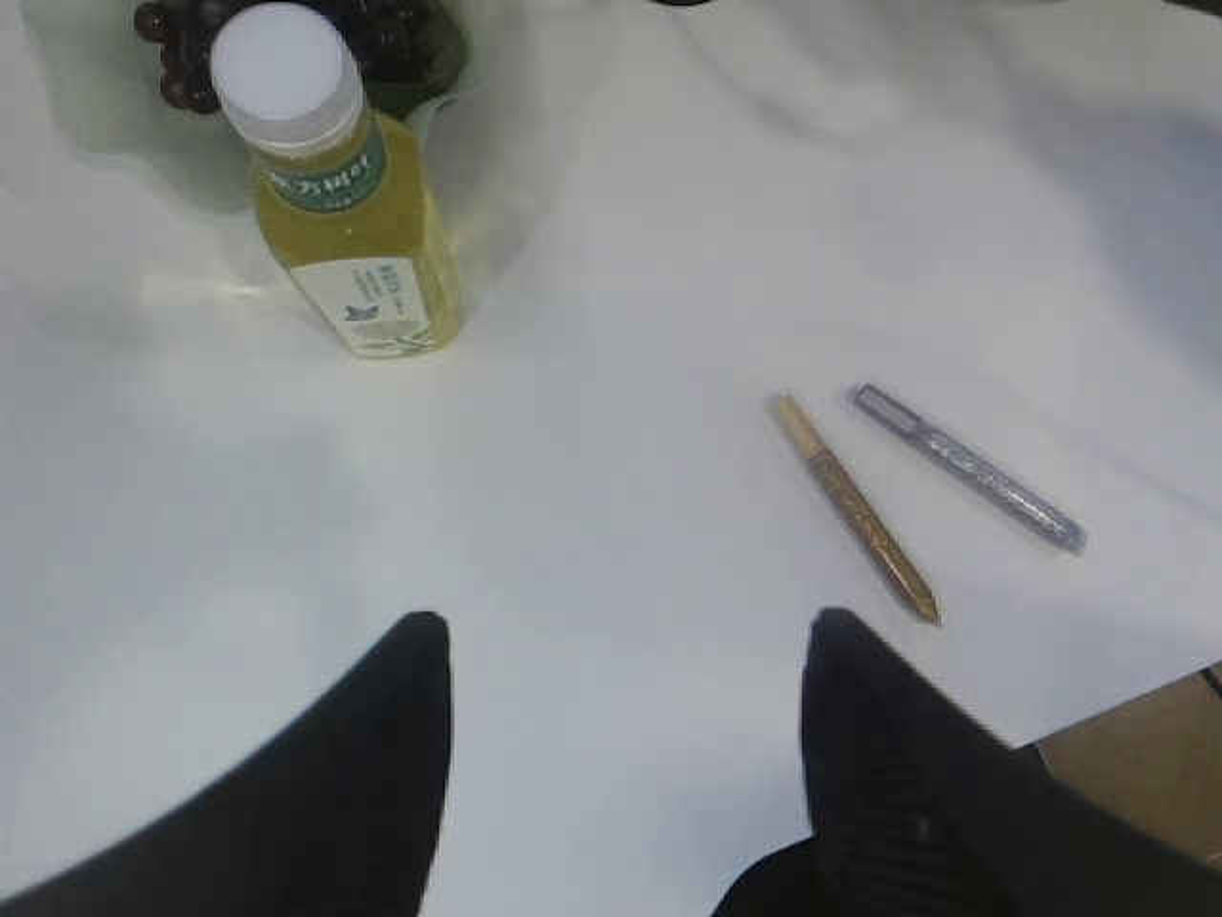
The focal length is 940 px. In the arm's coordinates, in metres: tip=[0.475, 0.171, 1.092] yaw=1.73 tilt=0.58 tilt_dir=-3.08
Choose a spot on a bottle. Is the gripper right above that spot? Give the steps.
Bottle: at (346, 211)
Going straight down, the gripper lands at: (575, 639)
Error right in the image ≈ -0.083 m
Error up in the image ≈ 0.144 m
Image right, in the arm's axes = (cos(yaw), sin(yaw)) = (cos(1.73), sin(1.73)) = (-0.159, 0.987)
Image up, in the arm's axes = (-sin(yaw), cos(yaw)) = (-0.987, -0.159)
Move = error right × image right + error up × image up = -0.083 × (-0.159, 0.987) + 0.144 × (-0.987, -0.159) = (-0.129, -0.105) m
Goal = tip + move = (0.475, 0.171) + (-0.129, -0.105) = (0.346, 0.066) m
Length of the move = √((-0.129)² + (-0.105)²) = 0.166 m
Lined up (within 0.02 m)? 0.166 ≥ 0.02, so no
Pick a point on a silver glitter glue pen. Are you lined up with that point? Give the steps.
Silver glitter glue pen: at (978, 472)
Going straight down, the gripper lands at: (575, 639)
Error right in the image ≈ 0.195 m
Error up in the image ≈ 0.081 m
Image right, in the arm's axes = (cos(yaw), sin(yaw)) = (cos(1.73), sin(1.73)) = (-0.159, 0.987)
Image up, in the arm's axes = (-sin(yaw), cos(yaw)) = (-0.987, -0.159)
Move = error right × image right + error up × image up = 0.195 × (-0.159, 0.987) + 0.081 × (-0.987, -0.159) = (-0.111, 0.180) m
Goal = tip + move = (0.475, 0.171) + (-0.111, 0.180) = (0.364, 0.351) m
Length of the move = √((-0.111)² + 0.180²) = 0.211 m
Lined up (within 0.02 m)? 0.211 ≥ 0.02, so no
